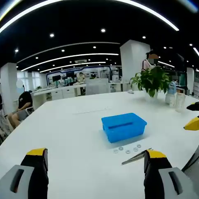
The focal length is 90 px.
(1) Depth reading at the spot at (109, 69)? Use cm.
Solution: roughly 508.3 centimeters
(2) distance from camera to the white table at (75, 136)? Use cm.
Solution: roughly 42.5 centimeters
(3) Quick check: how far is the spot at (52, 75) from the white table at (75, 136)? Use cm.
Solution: roughly 558.7 centimeters
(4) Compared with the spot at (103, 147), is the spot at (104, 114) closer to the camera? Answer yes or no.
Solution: no
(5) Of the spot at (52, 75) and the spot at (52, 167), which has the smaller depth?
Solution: the spot at (52, 167)
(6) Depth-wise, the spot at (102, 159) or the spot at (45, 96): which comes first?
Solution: the spot at (102, 159)
